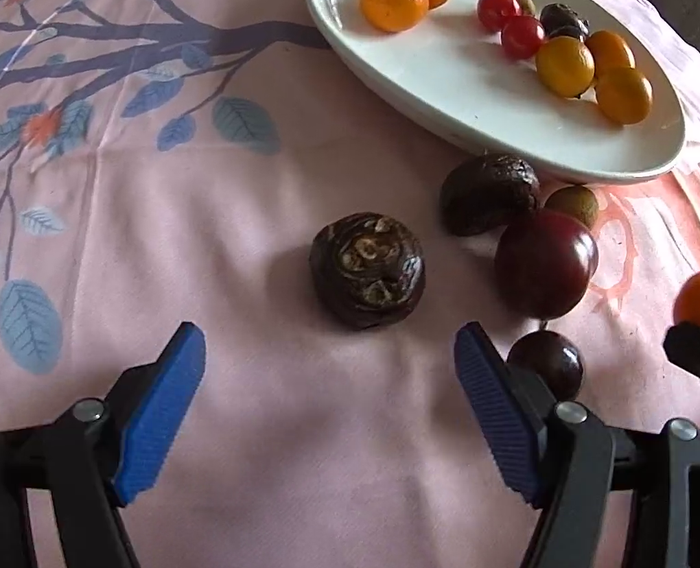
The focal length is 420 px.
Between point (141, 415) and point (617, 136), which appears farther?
point (617, 136)

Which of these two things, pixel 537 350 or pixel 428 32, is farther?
pixel 428 32

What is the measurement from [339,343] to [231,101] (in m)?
0.126

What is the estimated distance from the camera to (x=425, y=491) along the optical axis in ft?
0.403

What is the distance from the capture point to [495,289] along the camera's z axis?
158 mm

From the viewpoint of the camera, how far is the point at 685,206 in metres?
0.198

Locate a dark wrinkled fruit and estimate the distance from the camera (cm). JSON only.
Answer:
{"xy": [366, 270], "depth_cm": 13.2}

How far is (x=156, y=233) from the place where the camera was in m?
0.148

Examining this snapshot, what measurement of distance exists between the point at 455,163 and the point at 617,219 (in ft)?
0.312

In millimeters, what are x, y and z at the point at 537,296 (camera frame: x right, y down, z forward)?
(64, 6, 135)

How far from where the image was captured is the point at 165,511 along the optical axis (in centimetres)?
10.8

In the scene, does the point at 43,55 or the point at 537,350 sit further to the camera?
the point at 43,55

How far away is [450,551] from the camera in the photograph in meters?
0.114

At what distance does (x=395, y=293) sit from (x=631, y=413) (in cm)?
11.6

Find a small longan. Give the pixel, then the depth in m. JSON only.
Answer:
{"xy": [573, 205], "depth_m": 0.157}

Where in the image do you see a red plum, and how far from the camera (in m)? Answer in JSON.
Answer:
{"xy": [545, 261], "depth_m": 0.132}

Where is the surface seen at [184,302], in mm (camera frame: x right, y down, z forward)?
(-57, 8, 139)

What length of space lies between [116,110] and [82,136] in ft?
0.073

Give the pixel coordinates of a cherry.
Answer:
[547, 365]

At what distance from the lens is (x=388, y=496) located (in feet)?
0.397

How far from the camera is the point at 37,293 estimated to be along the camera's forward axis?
0.422ft
